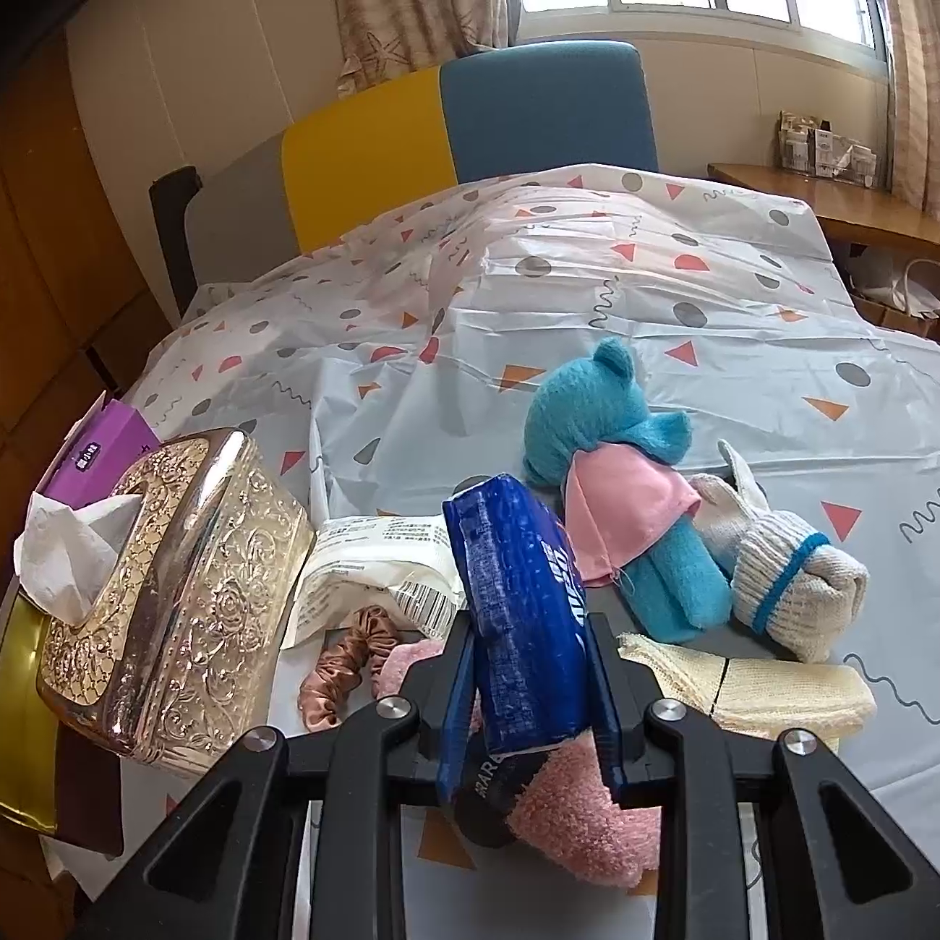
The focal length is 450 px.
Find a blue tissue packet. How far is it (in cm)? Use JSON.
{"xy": [513, 615], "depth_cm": 10.3}
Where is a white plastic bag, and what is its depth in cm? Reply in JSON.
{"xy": [372, 565], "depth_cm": 19.4}
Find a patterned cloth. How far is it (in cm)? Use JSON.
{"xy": [756, 325], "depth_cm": 32.2}
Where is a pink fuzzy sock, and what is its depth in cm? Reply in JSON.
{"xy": [576, 817], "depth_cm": 11.5}
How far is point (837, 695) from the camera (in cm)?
12.4
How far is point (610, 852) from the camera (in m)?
0.106
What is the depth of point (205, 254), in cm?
76.6
